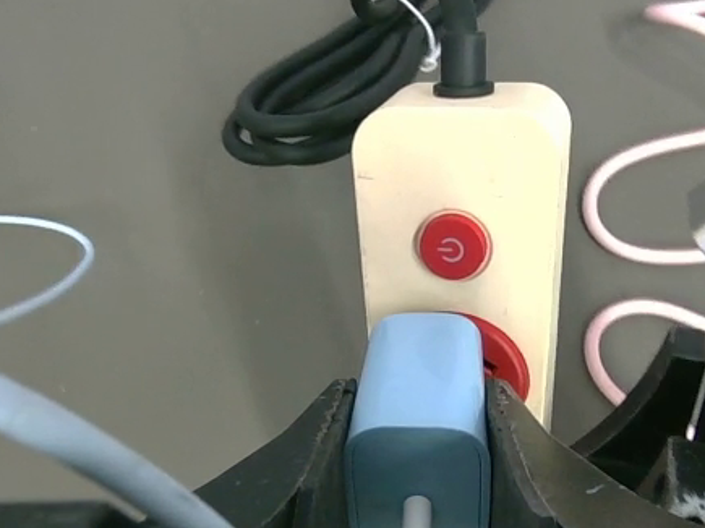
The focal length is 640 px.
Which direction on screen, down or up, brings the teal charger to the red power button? Up.
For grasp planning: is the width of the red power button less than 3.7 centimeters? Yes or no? Yes.
